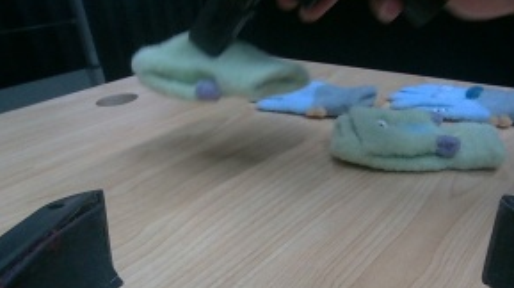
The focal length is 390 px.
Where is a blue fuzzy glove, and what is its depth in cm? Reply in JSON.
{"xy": [322, 100], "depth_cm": 37.1}
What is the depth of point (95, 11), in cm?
153.0
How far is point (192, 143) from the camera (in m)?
0.335
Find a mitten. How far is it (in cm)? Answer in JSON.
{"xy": [498, 107], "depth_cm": 32.7}
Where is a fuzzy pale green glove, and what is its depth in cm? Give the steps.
Position in the image: (191, 75)
Opposite edges: (134, 57), (304, 85)
Span in pixels = √((304 - 134)² + (85 - 57)²) = 172 px
Physical span ≈ 11.9 cm
Depth = focal length × physical span / span in pixels = 390 × 11.9 / 172 = 27.0 cm
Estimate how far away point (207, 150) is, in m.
0.321
